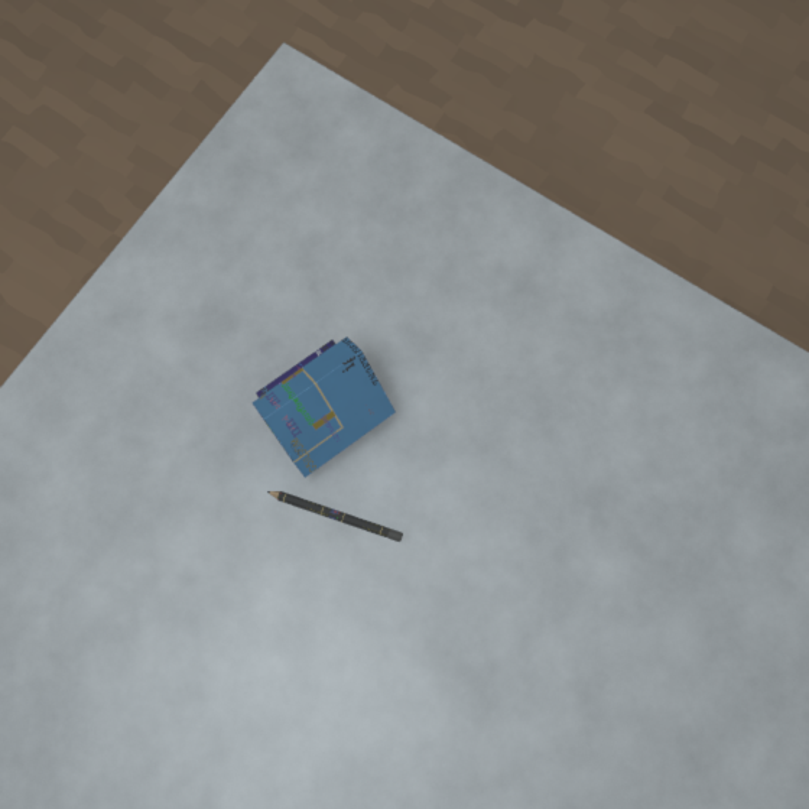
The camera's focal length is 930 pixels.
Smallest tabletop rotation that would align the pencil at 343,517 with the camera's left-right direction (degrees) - 19 degrees
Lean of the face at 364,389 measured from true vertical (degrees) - 38 degrees
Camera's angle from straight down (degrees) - 15 degrees
